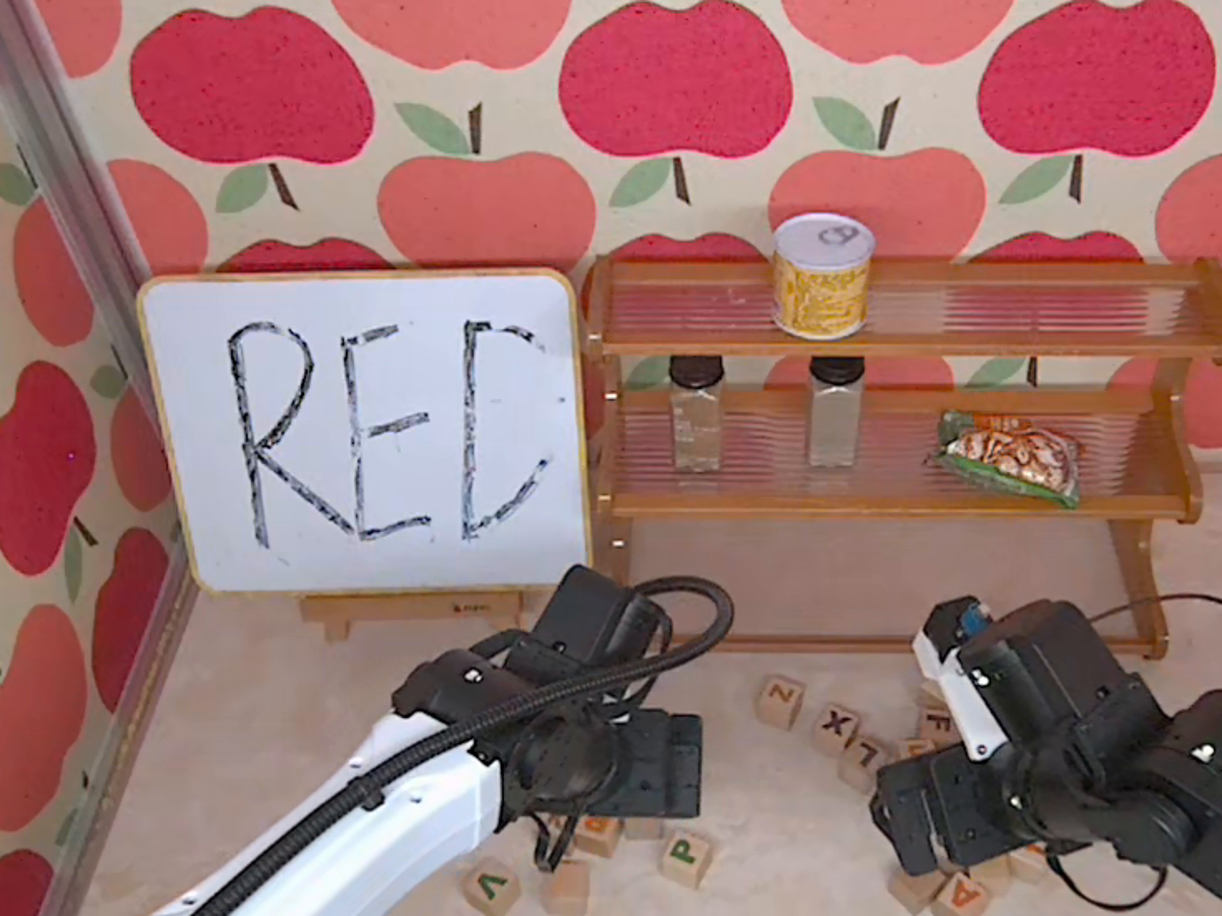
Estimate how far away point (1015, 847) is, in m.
0.701
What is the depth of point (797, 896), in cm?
94.3
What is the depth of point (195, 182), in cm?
102.3
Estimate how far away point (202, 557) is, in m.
1.051
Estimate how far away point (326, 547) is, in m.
1.041
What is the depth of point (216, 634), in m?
1.095
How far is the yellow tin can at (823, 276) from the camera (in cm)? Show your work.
Real span ≈ 9.9 cm
Edge pixels: (823, 210), (823, 343)
Span in the image = 343 − 210 = 133 px
Focal length ≈ 1220 px
Depth = focal length × real span ÷ span in the image = 1220 × 9.9 ÷ 133 = 90.8 cm
